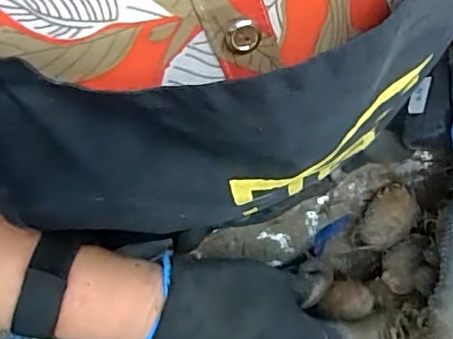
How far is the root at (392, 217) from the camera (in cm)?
42.6
